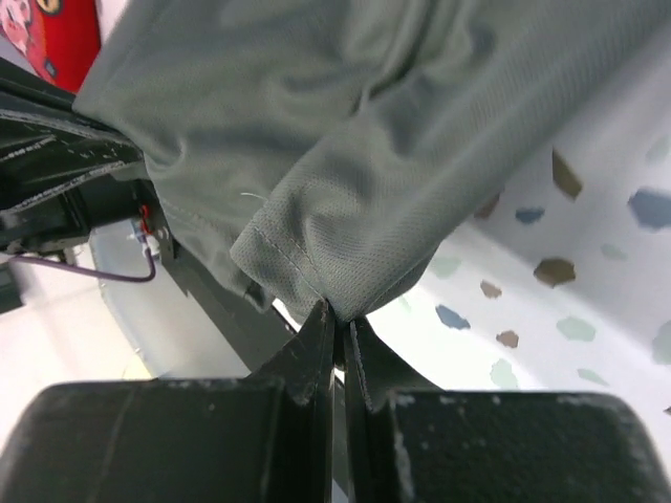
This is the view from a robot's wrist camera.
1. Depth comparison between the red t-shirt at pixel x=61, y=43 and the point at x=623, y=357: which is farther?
I'd go with the red t-shirt at pixel x=61, y=43.
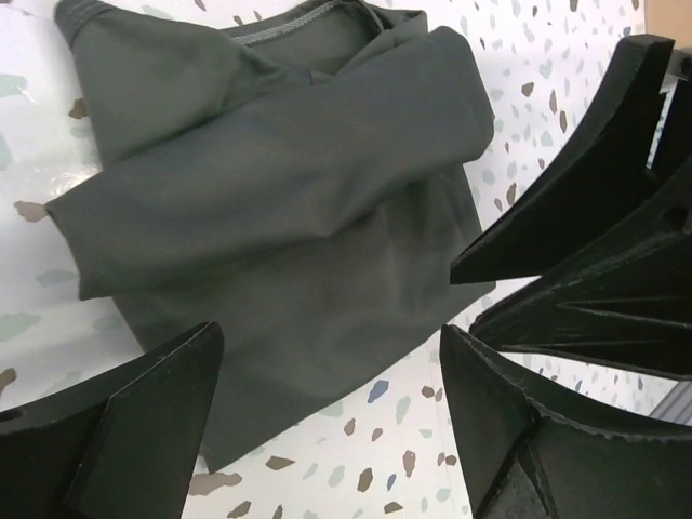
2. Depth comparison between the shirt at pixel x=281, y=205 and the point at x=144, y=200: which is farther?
I'd go with the shirt at pixel x=281, y=205.
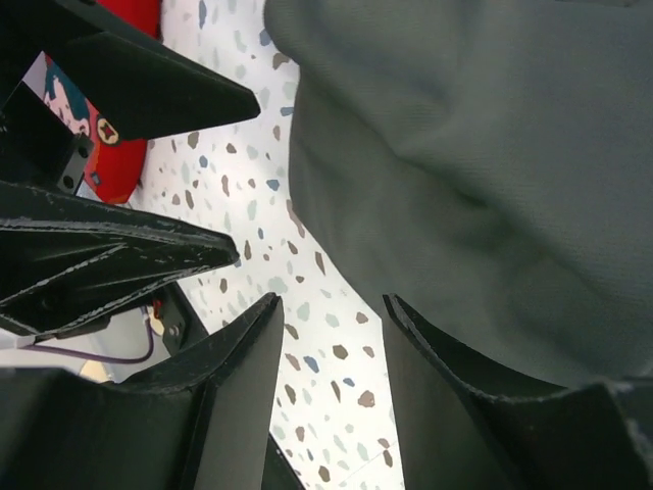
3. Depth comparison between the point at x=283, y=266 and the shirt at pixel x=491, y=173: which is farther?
I'd go with the point at x=283, y=266.
